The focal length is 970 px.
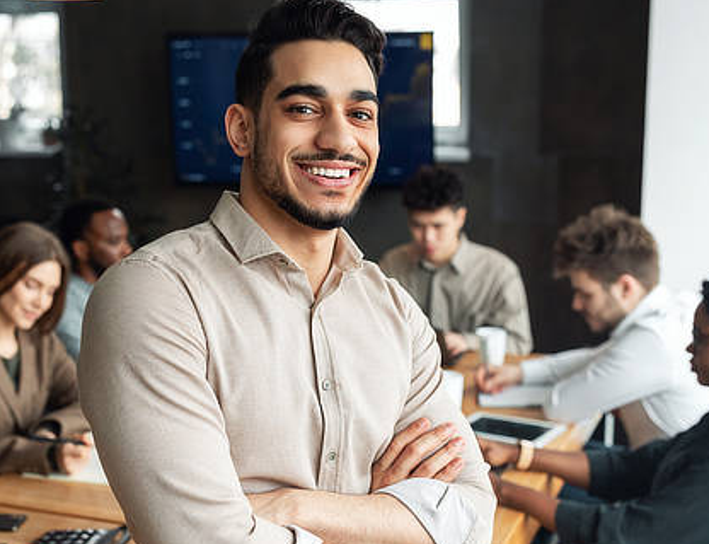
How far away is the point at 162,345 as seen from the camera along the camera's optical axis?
1102mm

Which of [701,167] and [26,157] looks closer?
[701,167]

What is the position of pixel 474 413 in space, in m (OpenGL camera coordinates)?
(0.35, -0.42, -2.84)

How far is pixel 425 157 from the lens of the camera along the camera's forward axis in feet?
16.0

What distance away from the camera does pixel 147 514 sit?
107 centimetres

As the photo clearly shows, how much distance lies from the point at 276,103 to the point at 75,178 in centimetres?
432

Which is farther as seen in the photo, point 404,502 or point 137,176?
point 137,176

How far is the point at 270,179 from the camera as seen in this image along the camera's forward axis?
1223 millimetres

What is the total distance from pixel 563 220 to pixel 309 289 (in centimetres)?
361

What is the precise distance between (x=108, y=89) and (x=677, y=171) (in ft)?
10.0

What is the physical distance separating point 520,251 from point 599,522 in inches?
111

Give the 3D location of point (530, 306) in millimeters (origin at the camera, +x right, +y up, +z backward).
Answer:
(874, -169, -4817)

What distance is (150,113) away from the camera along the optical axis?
5358 mm

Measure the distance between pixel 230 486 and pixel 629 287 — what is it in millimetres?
2128

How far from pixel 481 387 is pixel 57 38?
11.8 ft

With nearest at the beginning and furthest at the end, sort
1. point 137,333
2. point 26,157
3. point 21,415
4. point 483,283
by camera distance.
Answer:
point 137,333 → point 21,415 → point 483,283 → point 26,157

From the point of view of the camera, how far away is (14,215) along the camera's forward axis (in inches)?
213

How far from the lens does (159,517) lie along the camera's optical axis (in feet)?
3.51

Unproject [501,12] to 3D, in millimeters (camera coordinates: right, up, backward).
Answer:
(701, 1229, -4686)

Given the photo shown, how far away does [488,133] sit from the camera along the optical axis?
4777 millimetres

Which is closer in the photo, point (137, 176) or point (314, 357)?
point (314, 357)

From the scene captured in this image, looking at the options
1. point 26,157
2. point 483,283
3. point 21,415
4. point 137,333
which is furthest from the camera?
point 26,157

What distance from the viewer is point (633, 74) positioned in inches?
176
